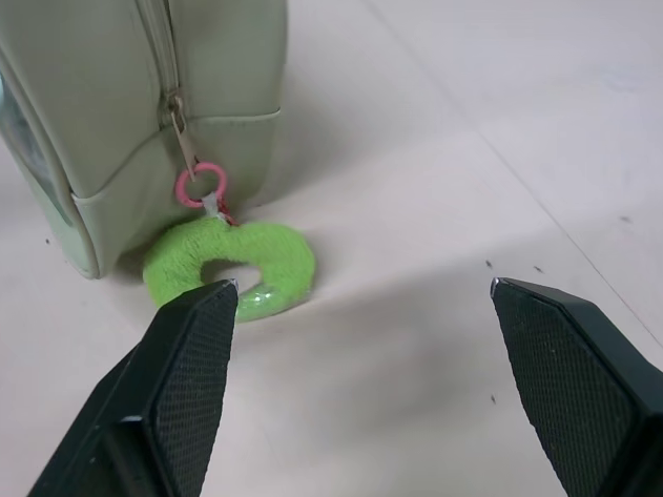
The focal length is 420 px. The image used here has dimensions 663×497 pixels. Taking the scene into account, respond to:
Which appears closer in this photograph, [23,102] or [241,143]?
[23,102]

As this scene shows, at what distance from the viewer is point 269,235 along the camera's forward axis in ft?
0.665

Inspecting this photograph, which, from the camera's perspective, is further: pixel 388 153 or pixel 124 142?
pixel 388 153

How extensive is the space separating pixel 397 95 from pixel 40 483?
27.4 cm

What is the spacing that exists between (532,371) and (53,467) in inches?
3.30

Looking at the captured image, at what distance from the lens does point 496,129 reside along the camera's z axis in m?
0.278

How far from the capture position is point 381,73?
286 mm

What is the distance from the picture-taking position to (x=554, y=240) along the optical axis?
242 mm

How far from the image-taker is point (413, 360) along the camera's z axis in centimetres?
18.9

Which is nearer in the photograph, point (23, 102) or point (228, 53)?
point (23, 102)

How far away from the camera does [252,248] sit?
199 mm

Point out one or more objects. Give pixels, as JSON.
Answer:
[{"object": "green plush keychain", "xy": [230, 273]}]

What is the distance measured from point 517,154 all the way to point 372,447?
20.4cm

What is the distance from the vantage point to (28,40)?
0.331ft

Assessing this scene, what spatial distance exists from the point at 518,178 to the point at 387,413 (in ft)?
0.560

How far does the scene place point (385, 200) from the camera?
234 millimetres

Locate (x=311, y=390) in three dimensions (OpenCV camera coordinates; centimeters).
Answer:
(-0.9, 6.1, 17.9)

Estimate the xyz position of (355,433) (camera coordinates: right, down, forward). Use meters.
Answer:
(0.010, 0.077, 0.172)
